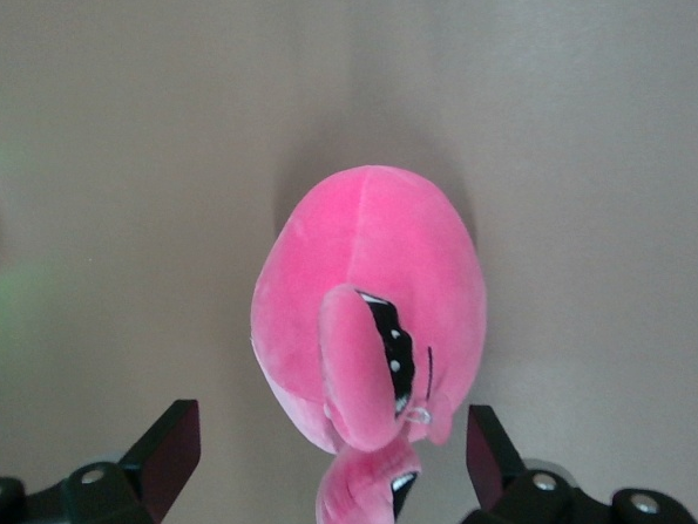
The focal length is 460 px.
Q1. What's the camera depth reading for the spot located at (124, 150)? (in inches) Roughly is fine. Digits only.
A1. 15

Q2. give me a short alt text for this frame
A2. A pink plush toy on a plain greyish surface, with two dark gripper fingers at the bottom of the view.

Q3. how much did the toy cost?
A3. can't tell from the photo

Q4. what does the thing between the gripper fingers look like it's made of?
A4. soft plush fabric

